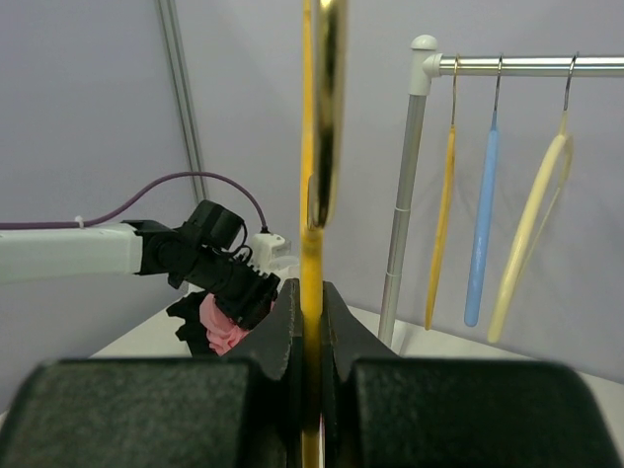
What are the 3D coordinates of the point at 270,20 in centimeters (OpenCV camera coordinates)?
(-8.1, -41.2, 74.7)

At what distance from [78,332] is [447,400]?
982 mm

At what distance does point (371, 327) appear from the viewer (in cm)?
85.1

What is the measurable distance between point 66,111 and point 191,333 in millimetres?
489

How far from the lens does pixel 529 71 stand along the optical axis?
38.6cm

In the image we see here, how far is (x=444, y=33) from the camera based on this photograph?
1.972 feet

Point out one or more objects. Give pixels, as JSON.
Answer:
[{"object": "hanger", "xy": [313, 215]}]

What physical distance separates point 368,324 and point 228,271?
0.409 meters

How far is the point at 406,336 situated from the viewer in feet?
2.625

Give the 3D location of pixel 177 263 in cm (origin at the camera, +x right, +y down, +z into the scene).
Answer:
(-18.1, 3.9, 51.9)

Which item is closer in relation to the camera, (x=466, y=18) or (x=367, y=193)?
(x=466, y=18)

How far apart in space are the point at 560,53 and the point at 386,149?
11.78 inches

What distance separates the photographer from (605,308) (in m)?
0.637

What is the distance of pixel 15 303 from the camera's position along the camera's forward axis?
0.725 metres

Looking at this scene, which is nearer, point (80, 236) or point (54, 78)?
point (80, 236)

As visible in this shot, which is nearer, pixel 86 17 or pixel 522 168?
pixel 522 168

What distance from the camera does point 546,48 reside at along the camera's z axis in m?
0.542

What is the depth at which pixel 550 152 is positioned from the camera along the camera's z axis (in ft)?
1.175
